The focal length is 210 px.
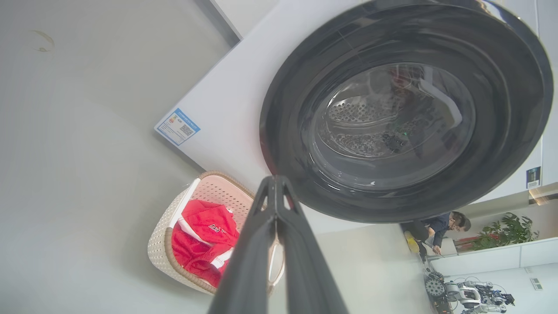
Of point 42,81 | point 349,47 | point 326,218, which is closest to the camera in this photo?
point 349,47

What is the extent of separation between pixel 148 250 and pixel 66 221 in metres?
0.154

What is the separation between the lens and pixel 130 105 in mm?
547

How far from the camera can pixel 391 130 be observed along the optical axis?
45.1 cm

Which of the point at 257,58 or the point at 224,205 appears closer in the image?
the point at 257,58

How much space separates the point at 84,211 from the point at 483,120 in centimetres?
73.5

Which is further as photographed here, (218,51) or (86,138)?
(218,51)

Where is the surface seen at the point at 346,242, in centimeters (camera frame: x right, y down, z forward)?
(38.9, 43.5, 125.0)

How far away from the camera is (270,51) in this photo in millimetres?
355

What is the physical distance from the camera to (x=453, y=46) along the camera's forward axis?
286 millimetres

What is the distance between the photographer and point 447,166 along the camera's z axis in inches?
16.89

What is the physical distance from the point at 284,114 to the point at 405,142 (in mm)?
269

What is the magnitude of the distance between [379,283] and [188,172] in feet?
4.721

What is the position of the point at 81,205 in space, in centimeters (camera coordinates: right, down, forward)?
(-38.4, 7.3, 40.2)

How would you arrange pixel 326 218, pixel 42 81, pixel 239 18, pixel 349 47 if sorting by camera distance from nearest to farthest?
pixel 349 47, pixel 42 81, pixel 326 218, pixel 239 18

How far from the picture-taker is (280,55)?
13.98 inches

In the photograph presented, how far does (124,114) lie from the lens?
52.9 centimetres

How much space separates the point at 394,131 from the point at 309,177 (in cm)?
20.5

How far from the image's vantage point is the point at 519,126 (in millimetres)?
314

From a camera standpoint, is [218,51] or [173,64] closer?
[173,64]

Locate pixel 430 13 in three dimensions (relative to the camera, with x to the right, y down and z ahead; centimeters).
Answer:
(19.3, -19.8, 26.4)

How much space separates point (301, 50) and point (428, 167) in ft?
1.184

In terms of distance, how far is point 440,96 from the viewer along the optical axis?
364 millimetres
